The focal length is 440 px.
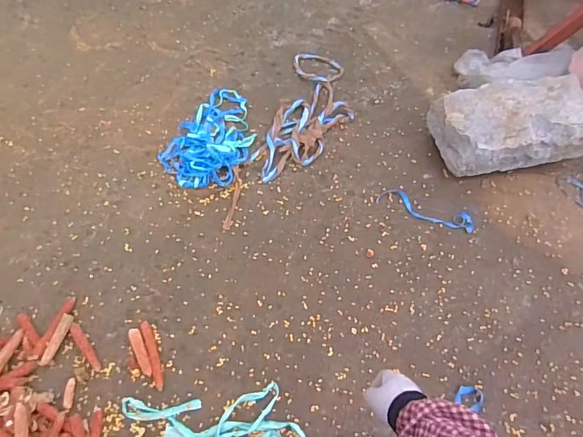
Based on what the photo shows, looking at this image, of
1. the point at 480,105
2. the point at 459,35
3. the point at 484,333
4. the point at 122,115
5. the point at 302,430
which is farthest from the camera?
the point at 459,35

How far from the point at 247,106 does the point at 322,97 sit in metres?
0.324

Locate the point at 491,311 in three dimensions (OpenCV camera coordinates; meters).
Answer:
(0.670, 0.313, 1.449)

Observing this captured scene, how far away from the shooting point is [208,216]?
5.339 ft

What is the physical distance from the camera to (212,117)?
1853mm

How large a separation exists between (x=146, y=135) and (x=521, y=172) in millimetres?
1522

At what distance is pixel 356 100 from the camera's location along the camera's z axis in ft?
6.311

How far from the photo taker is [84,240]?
5.172ft

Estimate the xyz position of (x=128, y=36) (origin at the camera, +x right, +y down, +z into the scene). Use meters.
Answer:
(-0.791, -0.880, 2.172)

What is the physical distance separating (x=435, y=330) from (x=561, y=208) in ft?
2.417

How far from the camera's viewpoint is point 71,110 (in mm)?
1897

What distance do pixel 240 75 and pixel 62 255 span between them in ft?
3.551

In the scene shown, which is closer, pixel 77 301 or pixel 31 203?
pixel 77 301

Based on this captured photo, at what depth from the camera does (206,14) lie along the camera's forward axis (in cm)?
225.5

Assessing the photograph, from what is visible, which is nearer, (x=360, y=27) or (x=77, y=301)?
(x=77, y=301)

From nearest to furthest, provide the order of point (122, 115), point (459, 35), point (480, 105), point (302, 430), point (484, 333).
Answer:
1. point (302, 430)
2. point (484, 333)
3. point (480, 105)
4. point (122, 115)
5. point (459, 35)

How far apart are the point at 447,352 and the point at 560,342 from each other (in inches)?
14.92

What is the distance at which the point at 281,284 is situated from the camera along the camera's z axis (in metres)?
1.493

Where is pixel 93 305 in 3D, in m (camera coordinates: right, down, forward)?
(-0.664, 0.293, 1.448)

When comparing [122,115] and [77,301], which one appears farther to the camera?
[122,115]

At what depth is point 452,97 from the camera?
5.384ft

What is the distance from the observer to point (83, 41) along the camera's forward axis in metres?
2.143

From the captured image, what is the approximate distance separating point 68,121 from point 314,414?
1.548m
